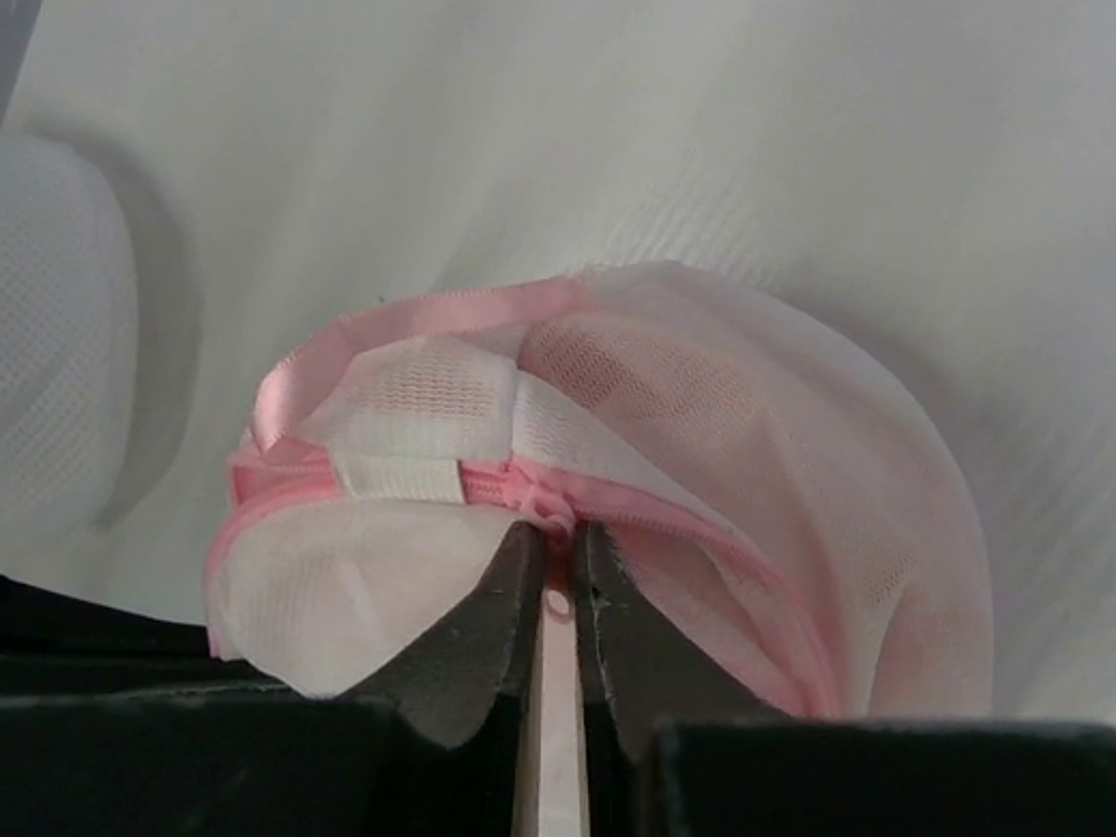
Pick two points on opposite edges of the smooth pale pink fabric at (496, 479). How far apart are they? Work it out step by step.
True size ~ 16.6 cm
Edges: (233, 468), (968, 500)
Size in the image = sqrt((968 - 233)**2 + (500 - 468)**2) = 736 px
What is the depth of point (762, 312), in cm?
21.1
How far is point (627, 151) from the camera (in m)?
0.246
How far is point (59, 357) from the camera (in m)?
0.319
